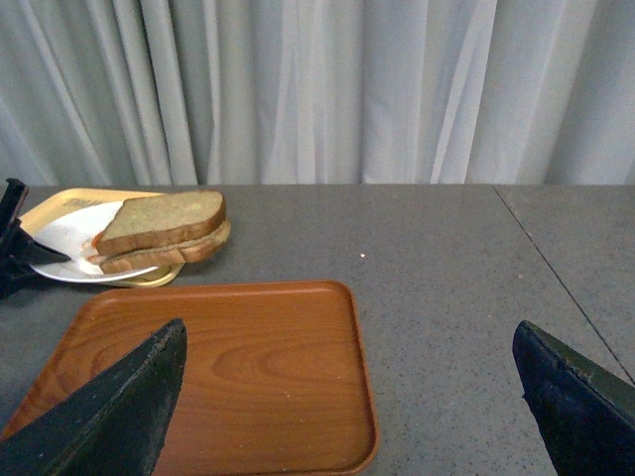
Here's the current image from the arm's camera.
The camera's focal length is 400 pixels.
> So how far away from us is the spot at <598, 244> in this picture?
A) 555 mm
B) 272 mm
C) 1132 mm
A) 555 mm
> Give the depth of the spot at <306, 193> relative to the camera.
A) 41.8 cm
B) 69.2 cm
B) 69.2 cm
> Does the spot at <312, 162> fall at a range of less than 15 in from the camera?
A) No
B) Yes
A) No
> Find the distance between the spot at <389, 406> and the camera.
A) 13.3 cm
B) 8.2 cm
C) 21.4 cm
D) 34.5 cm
D) 34.5 cm
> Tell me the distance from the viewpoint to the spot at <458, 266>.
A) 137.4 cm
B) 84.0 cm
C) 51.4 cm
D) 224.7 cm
C) 51.4 cm
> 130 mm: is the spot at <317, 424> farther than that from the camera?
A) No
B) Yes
B) Yes
